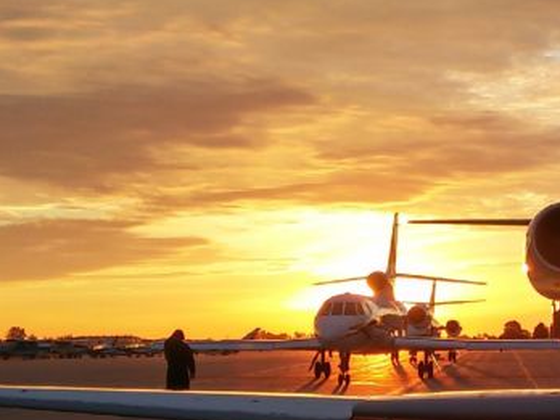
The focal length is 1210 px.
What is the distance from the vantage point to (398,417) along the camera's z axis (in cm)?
997

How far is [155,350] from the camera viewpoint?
256 feet

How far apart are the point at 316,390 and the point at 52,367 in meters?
31.7

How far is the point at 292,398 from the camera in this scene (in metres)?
10.5

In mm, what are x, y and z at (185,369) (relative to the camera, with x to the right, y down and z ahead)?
(-1804, 3115, 23993)

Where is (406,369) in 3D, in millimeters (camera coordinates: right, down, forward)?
(5426, 6876, 51850)

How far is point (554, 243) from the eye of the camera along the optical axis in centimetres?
1060

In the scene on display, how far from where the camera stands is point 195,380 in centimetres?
3794

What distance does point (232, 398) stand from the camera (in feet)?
35.1

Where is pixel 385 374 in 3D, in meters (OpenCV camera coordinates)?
(4.10, 6.42, 47.04)

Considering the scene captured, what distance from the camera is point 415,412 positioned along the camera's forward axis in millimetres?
9761

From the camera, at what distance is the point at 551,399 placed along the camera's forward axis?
29.9ft

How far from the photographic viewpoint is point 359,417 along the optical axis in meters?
10.2
